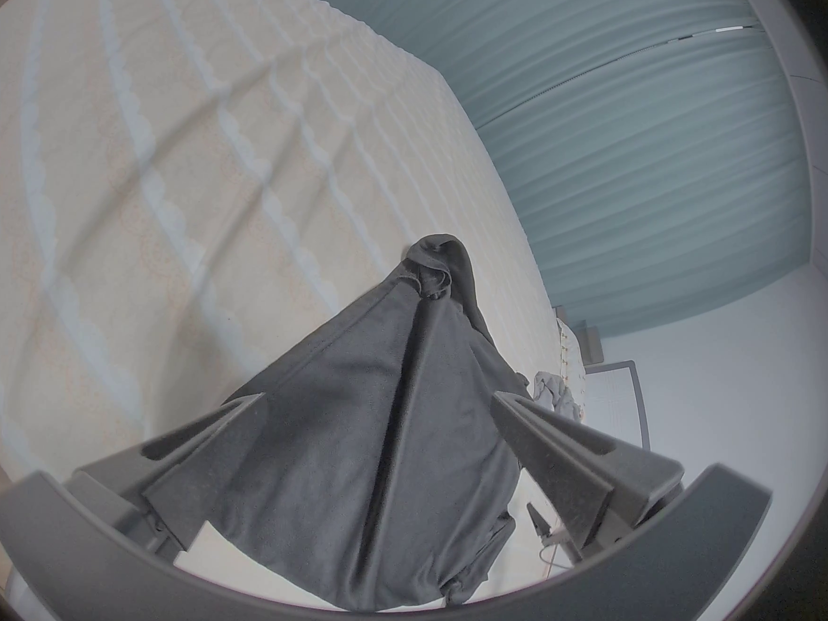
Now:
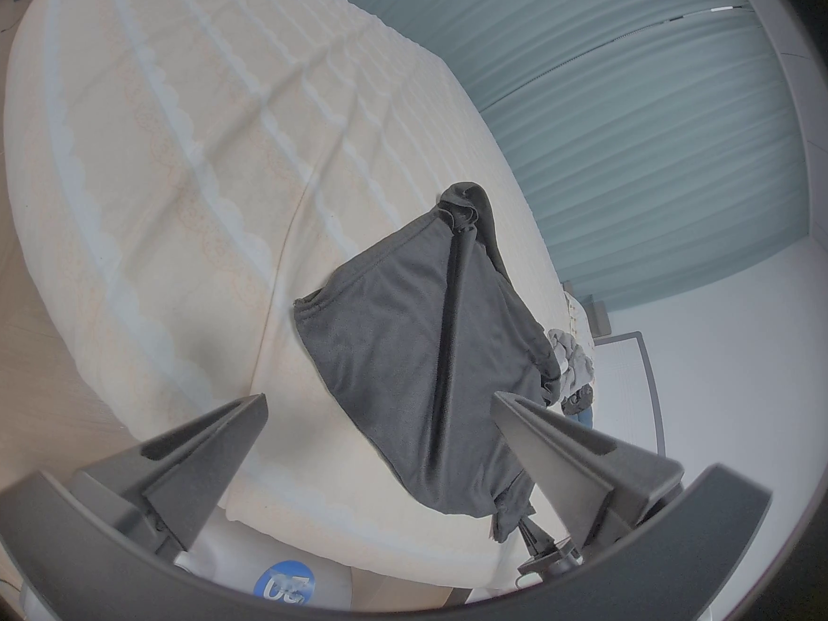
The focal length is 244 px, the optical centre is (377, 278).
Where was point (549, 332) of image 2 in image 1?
[535, 378]
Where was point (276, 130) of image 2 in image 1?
[160, 199]
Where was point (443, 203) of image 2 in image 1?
[409, 263]
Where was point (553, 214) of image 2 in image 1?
[549, 237]
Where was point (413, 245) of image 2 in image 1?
[353, 336]
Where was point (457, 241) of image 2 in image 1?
[422, 311]
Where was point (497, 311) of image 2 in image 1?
[470, 382]
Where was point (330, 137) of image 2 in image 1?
[242, 195]
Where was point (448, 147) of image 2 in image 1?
[429, 177]
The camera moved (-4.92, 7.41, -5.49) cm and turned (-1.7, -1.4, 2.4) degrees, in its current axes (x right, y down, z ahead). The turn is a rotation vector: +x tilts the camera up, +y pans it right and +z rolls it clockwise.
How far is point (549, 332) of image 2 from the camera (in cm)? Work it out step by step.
Match in image 1: (535, 378)
Lens distortion: too large to triangulate
Estimated depth ≈ 64.2 cm
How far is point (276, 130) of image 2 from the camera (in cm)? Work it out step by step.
Match in image 1: (160, 199)
Lens distortion: too large to triangulate
Estimated depth ≈ 17.1 cm
